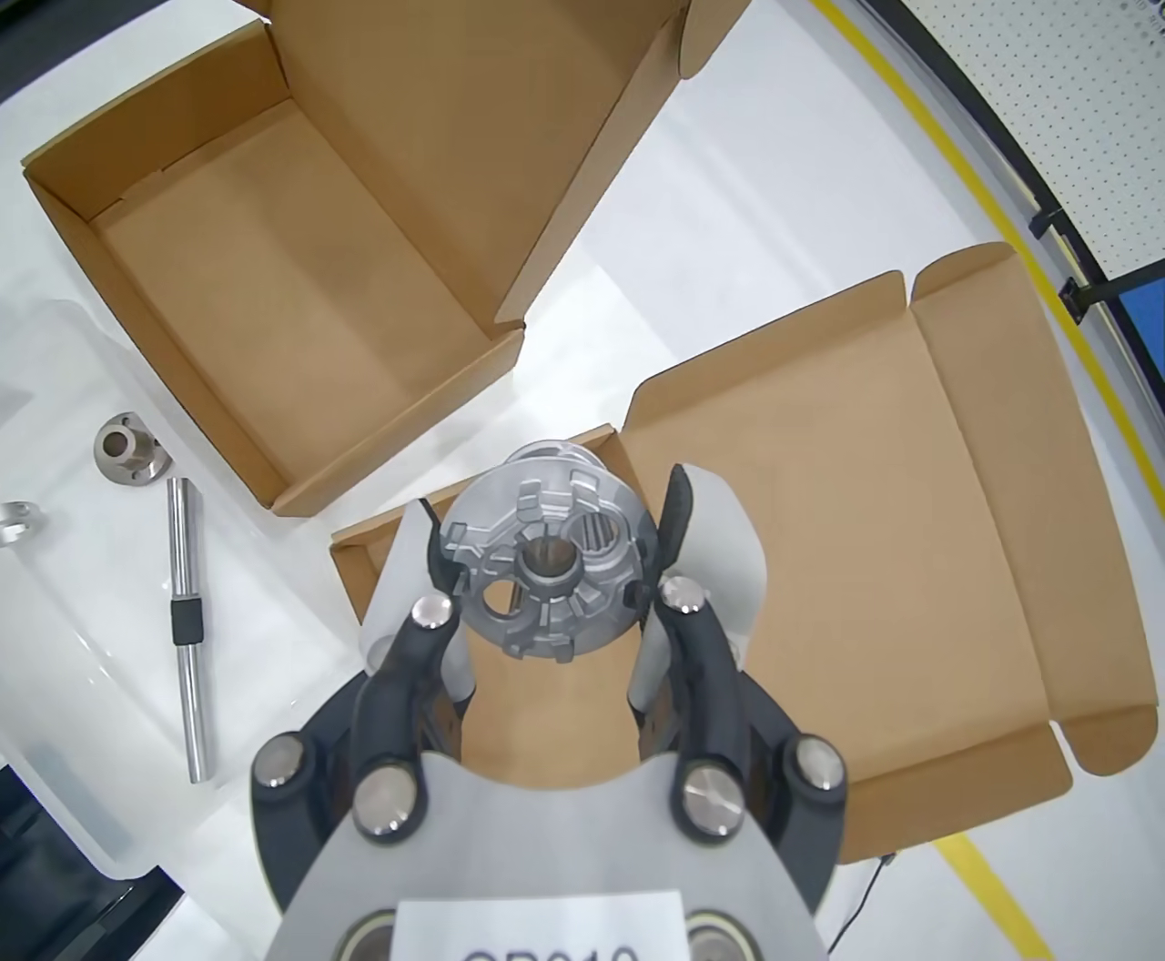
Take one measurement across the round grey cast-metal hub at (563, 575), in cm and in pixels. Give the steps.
Physical size ≈ 5.4 cm
Edges: (493, 469), (607, 642)
Apparent size = √((607 − 493)² + (642 − 469)²) = 207 px
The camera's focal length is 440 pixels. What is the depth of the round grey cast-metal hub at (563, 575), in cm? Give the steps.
Depth = focal length × physical size / apparent size = 440 × 5.4 / 207 = 11.5 cm
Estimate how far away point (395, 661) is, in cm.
7.8
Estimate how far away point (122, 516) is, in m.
0.306
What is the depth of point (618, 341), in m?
0.401
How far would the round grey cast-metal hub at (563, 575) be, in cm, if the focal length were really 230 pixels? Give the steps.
Depth = focal length × physical size / apparent size = 230 × 5.4 / 207 = 6.0 cm
